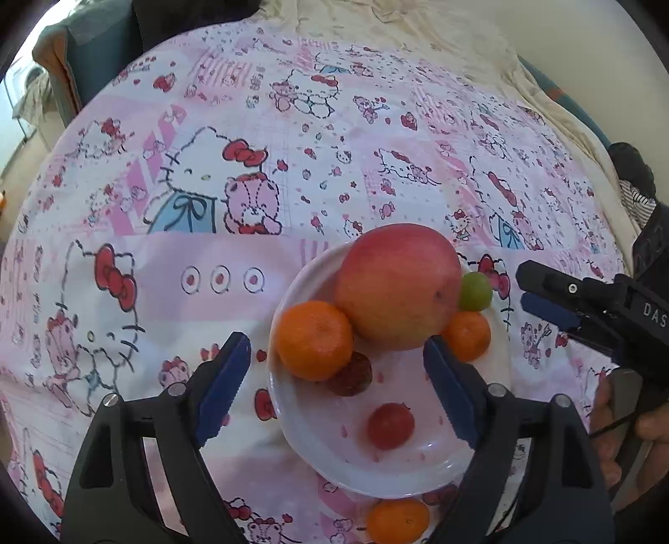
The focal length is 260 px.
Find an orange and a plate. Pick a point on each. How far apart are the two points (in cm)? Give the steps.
Orange: at (314, 333), depth ≈ 12.7 cm
Plate: at (324, 425), depth ≈ 14.5 cm
Gap in the image plane ≈ 6.9 cm
Depth gap = 14.5 - 12.7 = 1.8 cm
Total distance = √(gap in the image plane² + depth gap²) = √(6.9² + 1.8²) = 7.1 cm
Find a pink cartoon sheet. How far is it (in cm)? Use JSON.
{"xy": [242, 150], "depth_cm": 21.0}
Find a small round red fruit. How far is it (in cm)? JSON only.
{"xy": [391, 424], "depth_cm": 14.0}
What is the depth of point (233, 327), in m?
0.153
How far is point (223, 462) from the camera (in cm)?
11.3
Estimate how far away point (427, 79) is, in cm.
40.8
